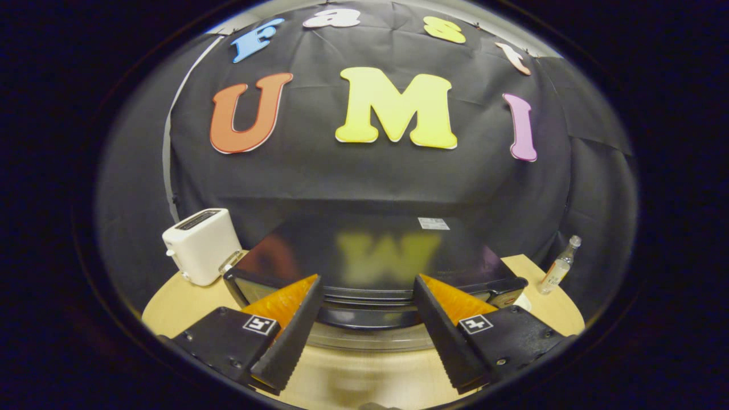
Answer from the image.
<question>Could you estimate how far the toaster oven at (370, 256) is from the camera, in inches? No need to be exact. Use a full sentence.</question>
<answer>From the viewpoint of this photo, the toaster oven at (370, 256) is 8 in away.</answer>
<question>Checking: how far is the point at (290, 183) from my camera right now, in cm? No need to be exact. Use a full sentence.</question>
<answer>The distance from the camera to the point at (290, 183) is 47 cm.</answer>
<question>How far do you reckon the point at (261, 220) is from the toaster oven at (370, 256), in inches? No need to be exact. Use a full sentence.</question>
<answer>The 3D distance between the point at (261, 220) and the toaster oven at (370, 256) comes to 17 in.</answer>
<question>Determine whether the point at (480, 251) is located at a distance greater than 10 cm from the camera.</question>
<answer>Yes.</answer>
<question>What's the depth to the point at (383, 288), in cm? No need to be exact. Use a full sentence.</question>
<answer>In this image, the depth of the point at (383, 288) is roughly 15 cm.</answer>
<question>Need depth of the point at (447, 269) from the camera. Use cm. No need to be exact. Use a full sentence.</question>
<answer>The camera is separated from the point at (447, 269) by 18 cm.</answer>
